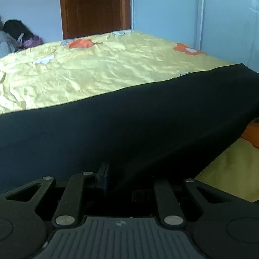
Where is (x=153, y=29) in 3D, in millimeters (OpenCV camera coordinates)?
(162, -654, 1078)

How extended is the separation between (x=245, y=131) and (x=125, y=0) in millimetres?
1385

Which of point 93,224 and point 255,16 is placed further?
point 255,16

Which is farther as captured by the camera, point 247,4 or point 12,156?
point 247,4

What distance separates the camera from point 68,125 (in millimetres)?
198

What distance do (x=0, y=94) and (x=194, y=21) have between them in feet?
2.826

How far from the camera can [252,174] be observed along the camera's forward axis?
15.5 centimetres

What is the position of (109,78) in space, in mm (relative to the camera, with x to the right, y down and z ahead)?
(-35, -90, 319)

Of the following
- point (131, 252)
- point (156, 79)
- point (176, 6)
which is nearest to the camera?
point (131, 252)

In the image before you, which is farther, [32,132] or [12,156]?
[32,132]

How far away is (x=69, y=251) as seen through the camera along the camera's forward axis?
0.045 m

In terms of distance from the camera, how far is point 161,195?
0.079 meters

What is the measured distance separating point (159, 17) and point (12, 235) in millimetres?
1201

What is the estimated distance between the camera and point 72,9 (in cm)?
179.3

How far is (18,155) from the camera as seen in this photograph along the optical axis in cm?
16.7

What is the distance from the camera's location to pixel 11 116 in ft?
0.683

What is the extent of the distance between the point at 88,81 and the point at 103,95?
0.266 feet

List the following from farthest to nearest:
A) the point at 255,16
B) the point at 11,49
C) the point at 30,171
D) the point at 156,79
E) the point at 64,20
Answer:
the point at 64,20
the point at 11,49
the point at 255,16
the point at 156,79
the point at 30,171

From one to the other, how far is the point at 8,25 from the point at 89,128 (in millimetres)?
2173

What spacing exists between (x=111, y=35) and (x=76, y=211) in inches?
24.60

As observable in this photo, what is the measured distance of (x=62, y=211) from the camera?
6.4 centimetres

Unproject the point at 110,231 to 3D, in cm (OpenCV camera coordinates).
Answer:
(-0.6, 3.4, 5.5)

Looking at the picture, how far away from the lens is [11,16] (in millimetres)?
1519
